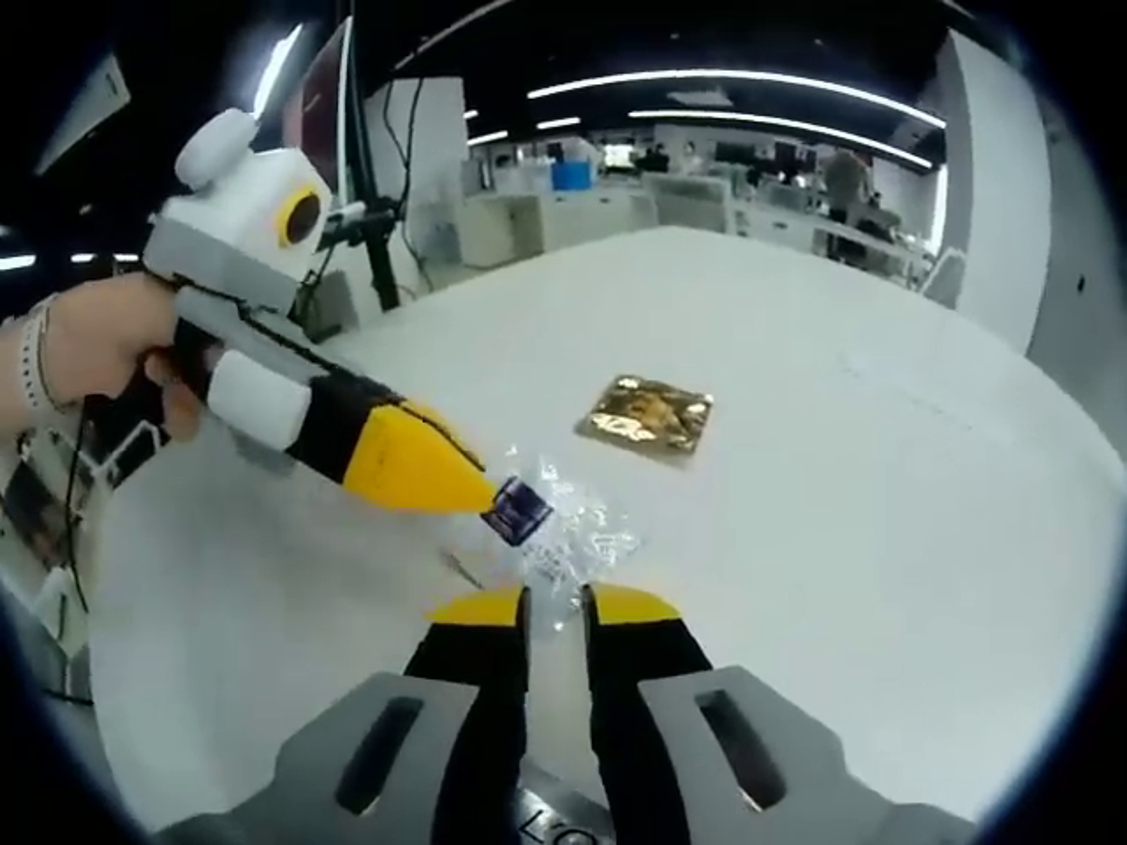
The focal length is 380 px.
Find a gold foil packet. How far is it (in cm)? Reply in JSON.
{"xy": [647, 414], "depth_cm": 20.4}
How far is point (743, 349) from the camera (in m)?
0.264
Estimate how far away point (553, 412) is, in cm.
21.4
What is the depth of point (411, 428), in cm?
10.6
